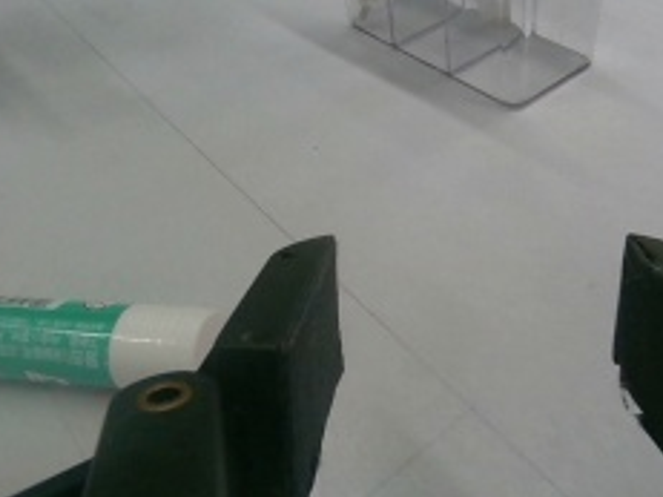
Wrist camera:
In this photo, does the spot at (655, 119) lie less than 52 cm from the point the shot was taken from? yes
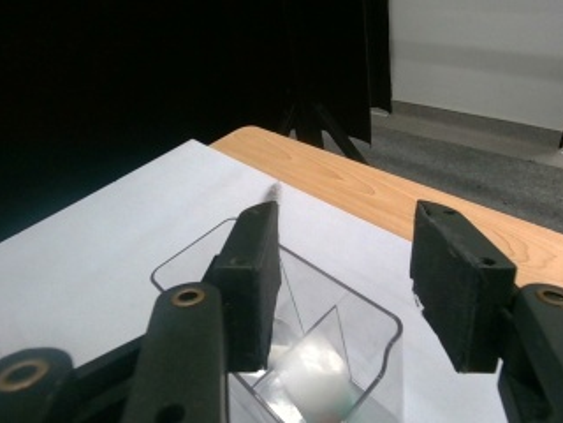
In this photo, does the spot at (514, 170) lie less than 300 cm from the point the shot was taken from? yes
